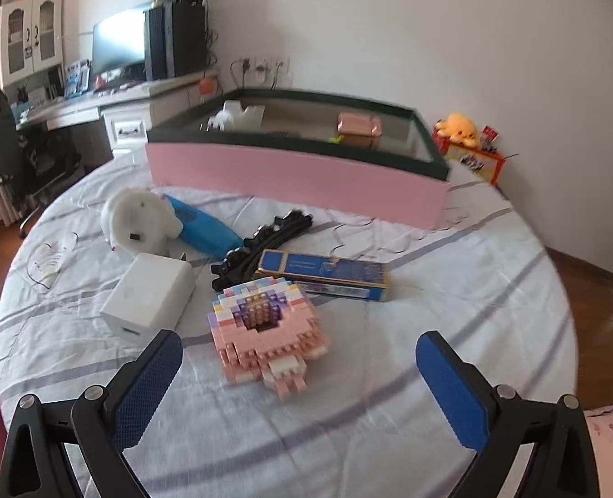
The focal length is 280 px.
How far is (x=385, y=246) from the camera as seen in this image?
0.203m

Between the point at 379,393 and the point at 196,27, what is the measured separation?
4.765 feet

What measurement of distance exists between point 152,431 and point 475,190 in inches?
14.68

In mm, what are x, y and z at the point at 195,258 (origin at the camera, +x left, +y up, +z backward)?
(76, -6, -181)

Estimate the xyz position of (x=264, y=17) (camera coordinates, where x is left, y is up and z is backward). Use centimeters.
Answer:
(18.6, 109.7, -97.2)

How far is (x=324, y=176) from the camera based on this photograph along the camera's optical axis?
0.219 m

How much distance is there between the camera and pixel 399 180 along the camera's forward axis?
0.206 meters

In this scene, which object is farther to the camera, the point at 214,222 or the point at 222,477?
the point at 214,222

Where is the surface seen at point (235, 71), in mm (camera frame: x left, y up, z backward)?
(345, 893, -1165)

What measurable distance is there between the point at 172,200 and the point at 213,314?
4.97 inches

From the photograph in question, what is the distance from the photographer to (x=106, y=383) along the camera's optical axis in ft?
0.339

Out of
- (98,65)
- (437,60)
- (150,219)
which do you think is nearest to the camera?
(150,219)

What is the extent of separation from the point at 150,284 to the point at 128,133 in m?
1.117

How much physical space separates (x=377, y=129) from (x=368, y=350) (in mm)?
264

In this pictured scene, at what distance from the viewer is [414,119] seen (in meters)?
0.348

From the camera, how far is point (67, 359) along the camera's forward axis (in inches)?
4.17

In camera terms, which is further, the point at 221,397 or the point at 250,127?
the point at 250,127

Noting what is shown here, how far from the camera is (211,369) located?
12.3 centimetres

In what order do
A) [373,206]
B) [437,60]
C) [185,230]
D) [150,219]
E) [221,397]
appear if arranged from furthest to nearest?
[437,60], [373,206], [185,230], [150,219], [221,397]

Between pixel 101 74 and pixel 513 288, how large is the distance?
213.5cm

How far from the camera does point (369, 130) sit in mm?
306

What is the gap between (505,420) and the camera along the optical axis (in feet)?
0.159

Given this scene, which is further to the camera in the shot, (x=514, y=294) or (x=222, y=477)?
(x=514, y=294)
